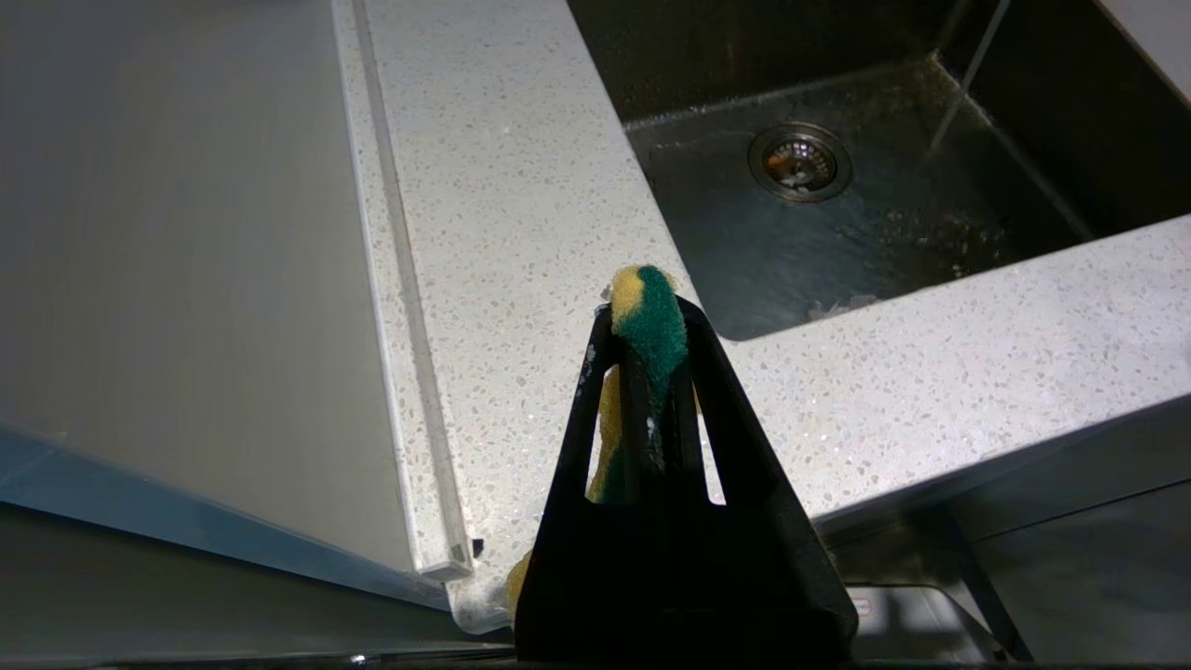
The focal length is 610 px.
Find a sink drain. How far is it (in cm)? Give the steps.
Pixel: (800, 164)
Endpoints: (749, 162), (849, 162)
Span in pixels = 849 − 749 = 100 px
True span ≈ 11.8 cm
Distance = focal length × true span / span in pixels = 610 × 11.8 / 100 = 72.0 cm
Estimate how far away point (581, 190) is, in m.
0.39
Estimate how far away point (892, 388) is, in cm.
32.1
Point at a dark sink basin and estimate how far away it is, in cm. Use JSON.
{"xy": [783, 99], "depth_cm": 73.3}
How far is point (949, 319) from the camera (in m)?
0.34
